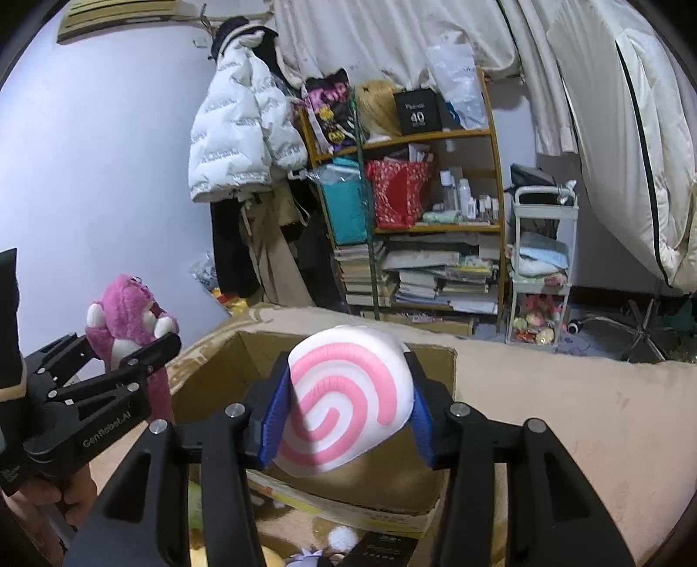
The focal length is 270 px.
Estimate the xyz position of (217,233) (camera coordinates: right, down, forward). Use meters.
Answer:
(-0.551, -0.239, 1.035)

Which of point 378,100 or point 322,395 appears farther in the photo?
point 378,100

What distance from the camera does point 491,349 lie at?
34.7cm

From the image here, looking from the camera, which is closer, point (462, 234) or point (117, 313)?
point (117, 313)

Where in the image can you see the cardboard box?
(244,362)

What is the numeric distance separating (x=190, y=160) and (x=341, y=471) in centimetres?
100.0

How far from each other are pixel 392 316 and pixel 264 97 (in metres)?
1.05

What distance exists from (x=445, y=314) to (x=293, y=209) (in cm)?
78.7

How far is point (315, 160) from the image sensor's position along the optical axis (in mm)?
965

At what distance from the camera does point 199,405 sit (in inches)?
9.29

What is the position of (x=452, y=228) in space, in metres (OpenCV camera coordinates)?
(0.363, -0.210, 0.861)

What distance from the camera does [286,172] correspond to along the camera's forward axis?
3.115 feet

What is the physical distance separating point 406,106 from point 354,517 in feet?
3.30

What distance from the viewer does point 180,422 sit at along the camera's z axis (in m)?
0.21

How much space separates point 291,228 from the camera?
117.7 centimetres

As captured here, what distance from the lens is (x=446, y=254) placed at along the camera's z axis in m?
0.97

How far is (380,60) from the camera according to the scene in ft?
2.69

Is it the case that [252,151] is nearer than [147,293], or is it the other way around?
[147,293]
